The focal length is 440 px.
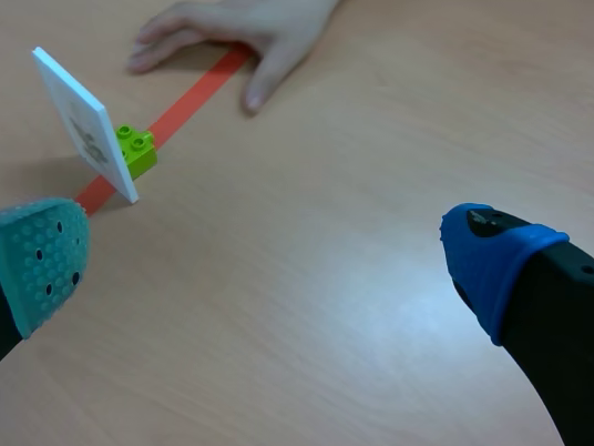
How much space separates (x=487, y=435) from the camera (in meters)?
0.271

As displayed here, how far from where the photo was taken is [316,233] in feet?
1.070

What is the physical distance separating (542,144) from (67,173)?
40.3 cm

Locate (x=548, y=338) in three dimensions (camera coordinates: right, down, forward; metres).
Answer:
(0.047, 0.022, 0.079)

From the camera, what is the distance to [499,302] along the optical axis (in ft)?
0.297

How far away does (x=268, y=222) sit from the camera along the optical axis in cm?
32.7

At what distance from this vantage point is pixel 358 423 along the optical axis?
0.270 metres

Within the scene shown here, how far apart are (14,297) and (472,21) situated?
0.499 m

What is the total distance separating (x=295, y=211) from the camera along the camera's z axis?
0.333 metres

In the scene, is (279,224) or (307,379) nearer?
(307,379)

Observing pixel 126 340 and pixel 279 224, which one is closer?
pixel 126 340

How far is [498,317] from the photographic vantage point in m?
0.093

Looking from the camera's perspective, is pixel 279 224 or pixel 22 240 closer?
pixel 22 240

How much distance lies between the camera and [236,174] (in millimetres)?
343

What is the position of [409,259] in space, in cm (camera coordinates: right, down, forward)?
(8.4, 2.7, 32.3)

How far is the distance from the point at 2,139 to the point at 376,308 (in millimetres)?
315

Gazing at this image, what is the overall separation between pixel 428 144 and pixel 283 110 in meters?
0.130
